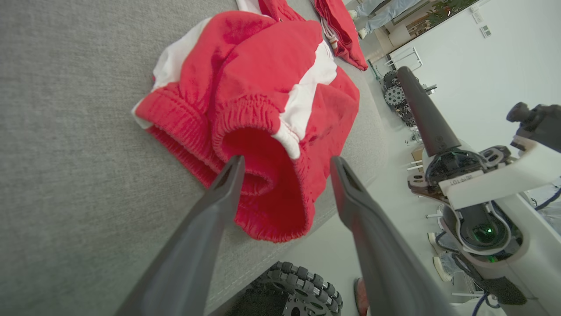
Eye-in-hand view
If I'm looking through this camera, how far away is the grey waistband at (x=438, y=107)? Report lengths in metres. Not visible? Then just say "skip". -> skip
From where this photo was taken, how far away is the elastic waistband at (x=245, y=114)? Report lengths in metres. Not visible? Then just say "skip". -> Looks like 0.106 m.
